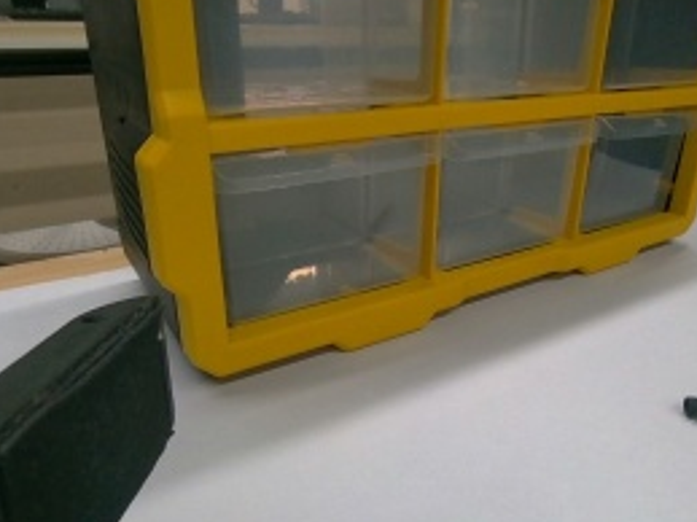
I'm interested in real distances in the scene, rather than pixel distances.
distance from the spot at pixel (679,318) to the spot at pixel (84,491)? 0.349 m
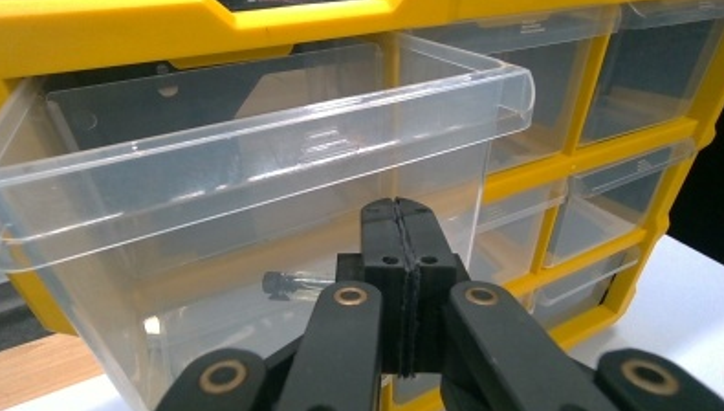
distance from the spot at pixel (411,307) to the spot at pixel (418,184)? 0.056 m
